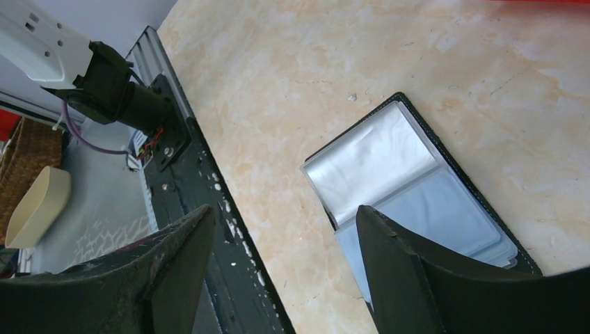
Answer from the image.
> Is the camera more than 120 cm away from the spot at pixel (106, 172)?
No.
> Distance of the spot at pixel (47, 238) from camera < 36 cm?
No.
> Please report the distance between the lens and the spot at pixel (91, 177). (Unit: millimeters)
Roughly 578 mm.
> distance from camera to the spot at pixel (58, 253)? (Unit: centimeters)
Roughly 55.9 cm.
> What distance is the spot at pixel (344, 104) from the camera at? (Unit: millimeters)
Roughly 282 mm.
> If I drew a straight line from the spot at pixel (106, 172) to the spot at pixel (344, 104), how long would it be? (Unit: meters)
Roughly 0.476 m.
